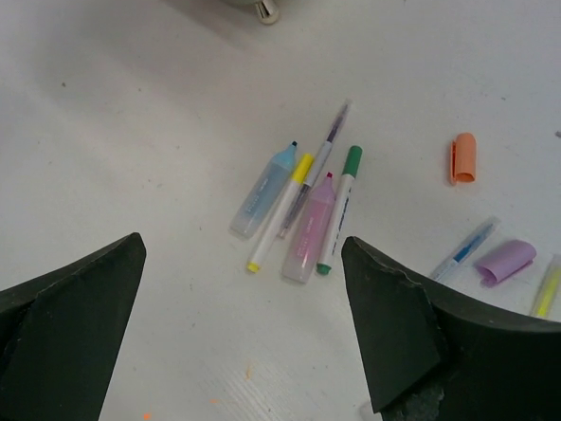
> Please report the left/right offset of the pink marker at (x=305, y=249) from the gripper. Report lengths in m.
Roughly 0.047 m right.
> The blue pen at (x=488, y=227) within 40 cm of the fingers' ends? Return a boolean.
True
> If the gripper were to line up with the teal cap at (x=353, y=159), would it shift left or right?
Hmm, right.
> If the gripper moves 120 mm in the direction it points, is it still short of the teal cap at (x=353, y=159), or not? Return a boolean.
True
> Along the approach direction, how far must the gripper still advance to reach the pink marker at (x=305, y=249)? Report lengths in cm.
Close to 9.3 cm.
